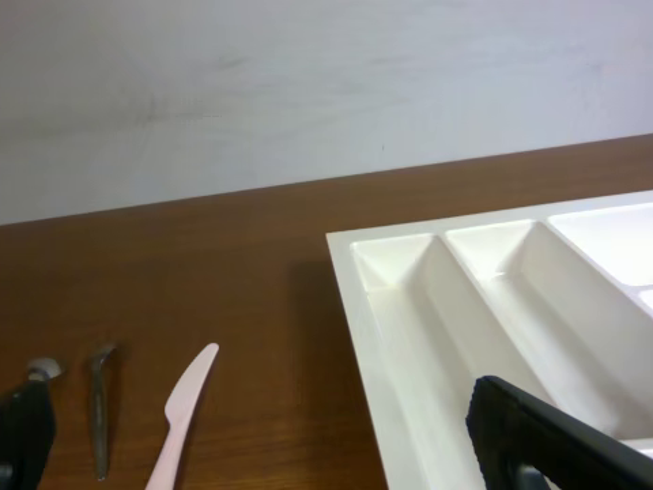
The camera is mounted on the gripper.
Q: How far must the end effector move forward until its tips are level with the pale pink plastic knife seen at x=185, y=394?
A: Approximately 16.7 centimeters
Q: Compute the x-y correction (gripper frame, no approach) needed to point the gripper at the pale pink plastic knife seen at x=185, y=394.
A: 5.5 centimeters to the left and 16.3 centimeters down
